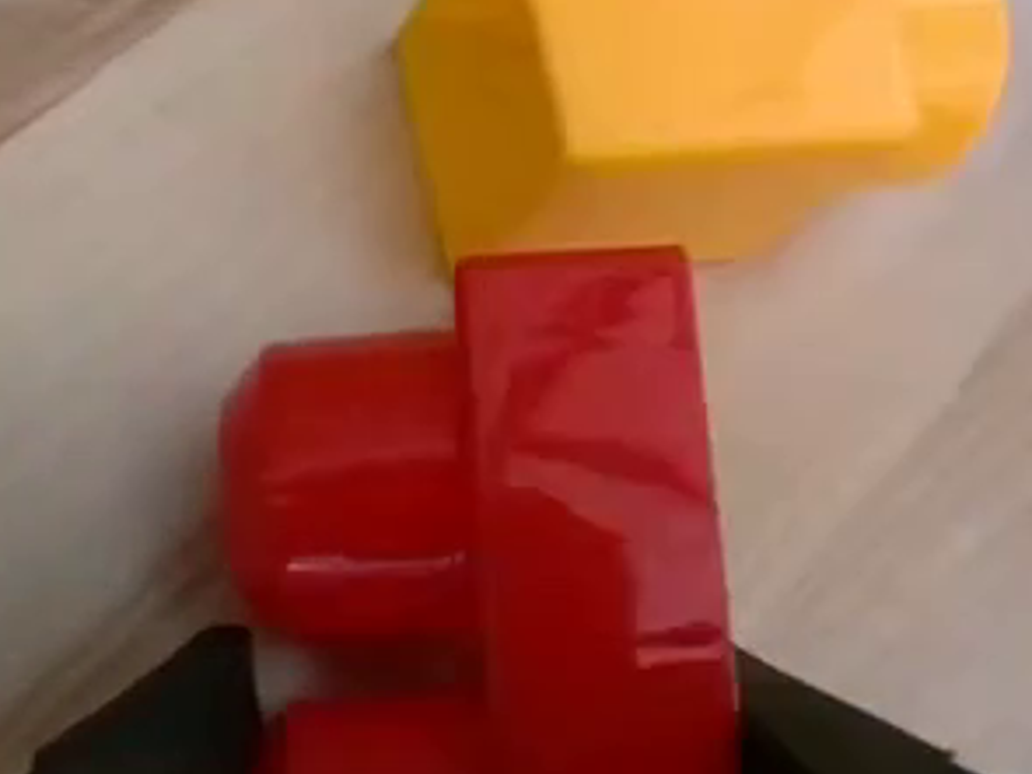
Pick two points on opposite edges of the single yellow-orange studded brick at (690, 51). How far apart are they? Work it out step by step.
True span ≈ 6.0 cm
Endpoints: (396, 55), (1005, 47)
Span in the image = √((1005 − 396)² + (55 − 47)²) = 609 px
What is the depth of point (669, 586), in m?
0.087
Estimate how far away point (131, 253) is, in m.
0.111
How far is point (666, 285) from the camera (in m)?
0.090
